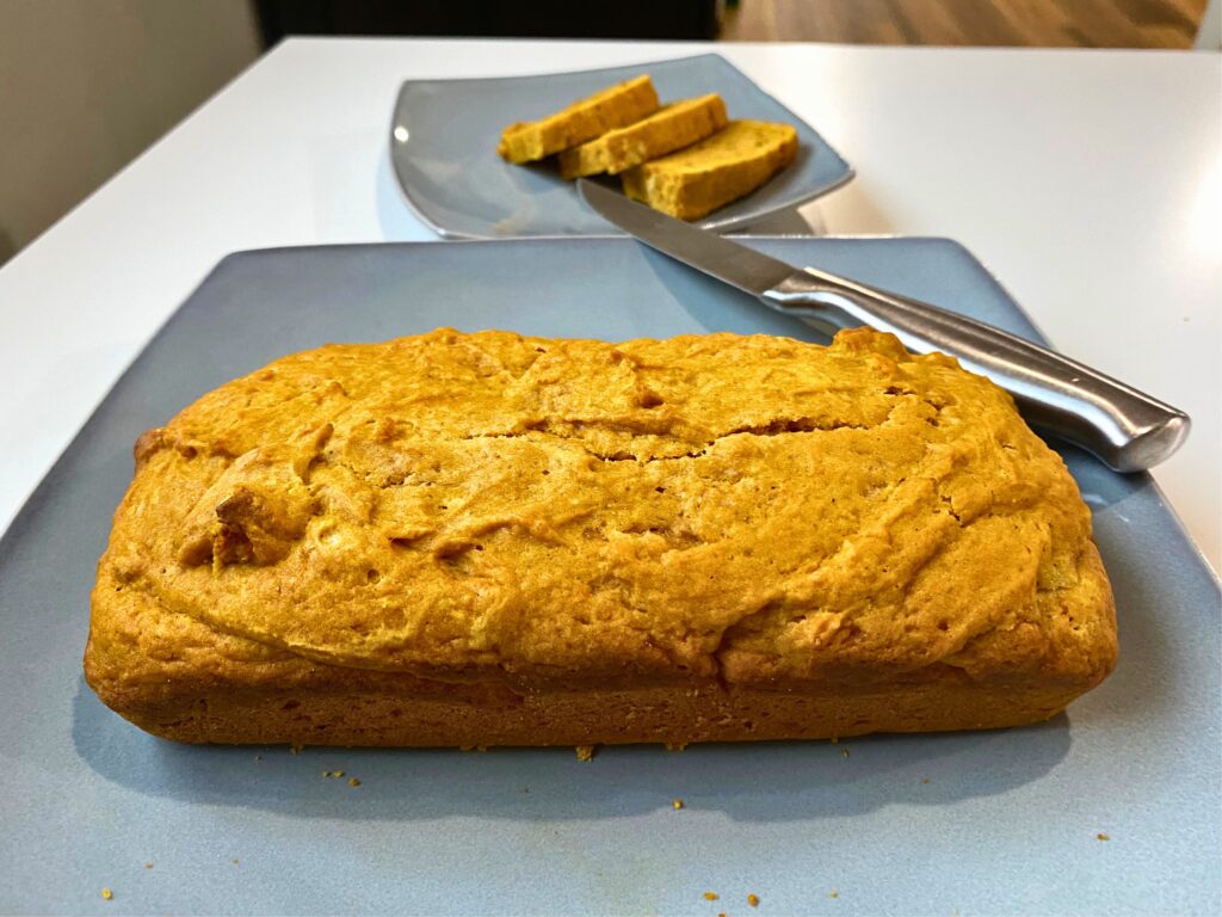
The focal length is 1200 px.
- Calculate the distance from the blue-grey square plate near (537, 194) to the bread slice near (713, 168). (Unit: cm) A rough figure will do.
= 8
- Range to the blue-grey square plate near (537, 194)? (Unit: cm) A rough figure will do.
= 53
